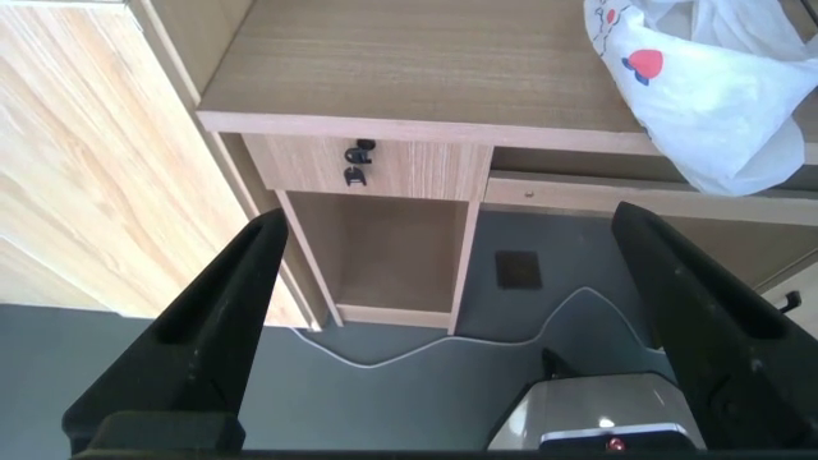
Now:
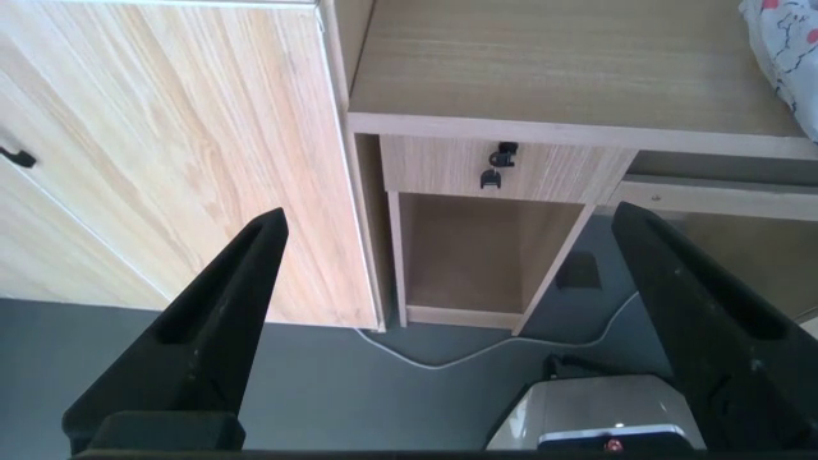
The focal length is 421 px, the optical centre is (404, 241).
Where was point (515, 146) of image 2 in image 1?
[373, 143]
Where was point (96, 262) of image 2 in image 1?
[15, 262]
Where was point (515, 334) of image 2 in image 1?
[450, 333]
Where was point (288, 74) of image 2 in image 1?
[125, 73]
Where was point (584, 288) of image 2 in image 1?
[522, 287]
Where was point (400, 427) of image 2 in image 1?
[328, 426]
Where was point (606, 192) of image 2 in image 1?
[479, 189]
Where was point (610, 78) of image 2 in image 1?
[464, 75]
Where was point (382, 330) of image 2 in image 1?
[318, 329]
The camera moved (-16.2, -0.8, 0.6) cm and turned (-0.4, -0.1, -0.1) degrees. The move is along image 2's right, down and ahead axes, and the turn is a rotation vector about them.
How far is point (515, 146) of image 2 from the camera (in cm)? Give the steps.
In image 1: (373, 143)
Lens distortion: small
With the camera's turn undone = (373, 143) rotated by (0.4, 0.1, 0.1) degrees = (374, 140)
Disparity in x = 374 - 515 = -141 px
Pixels from centre = 374 - 404 = -30 px
Depth = (focal length · move right - pixels from centre · move ahead) / disparity = (421 · (-16.2) - (-30) · 0.6) / (-141) = (-6820.2 - (-18)) / (-141) = -6802.2 / (-141) = 48.2 cm
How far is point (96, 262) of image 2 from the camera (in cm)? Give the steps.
In image 1: (15, 262)
Lens distortion: small
With the camera's turn undone = (15, 262) rotated by (0.4, 0.1, 0.1) degrees = (16, 258)
Disparity in x = 16 - 96 = -80 px
Pixels from centre = 16 - 404 = -388 px
Depth = (focal length · move right - pixels from centre · move ahead) / disparity = (421 · (-16.2) - (-388) · 0.6) / (-80) = (-6820.2 - (-232.8)) / (-80) = -6587.4 / (-80) = 82.3 cm
